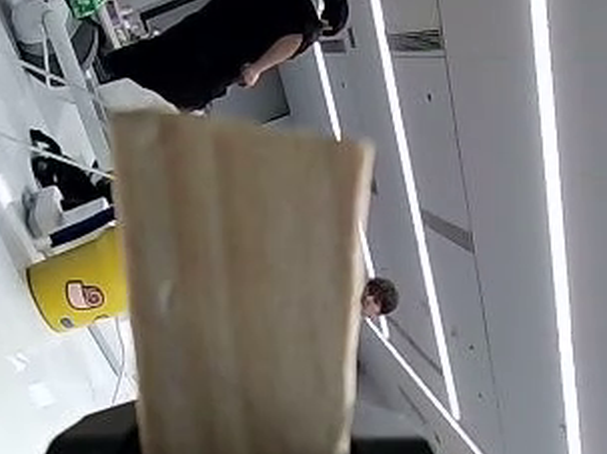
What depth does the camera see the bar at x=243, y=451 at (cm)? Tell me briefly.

Close to 6.6 centimeters.

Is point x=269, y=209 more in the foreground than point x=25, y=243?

Yes

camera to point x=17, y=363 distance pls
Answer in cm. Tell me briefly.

Somewhere near 41.2 centimeters.

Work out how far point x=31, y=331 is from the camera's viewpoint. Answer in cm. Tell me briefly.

Approximately 47.2 centimeters.

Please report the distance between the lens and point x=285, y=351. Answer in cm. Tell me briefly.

Roughly 6.6 centimeters.

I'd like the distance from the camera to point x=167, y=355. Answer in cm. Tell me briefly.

Depth: 6.5 centimeters.

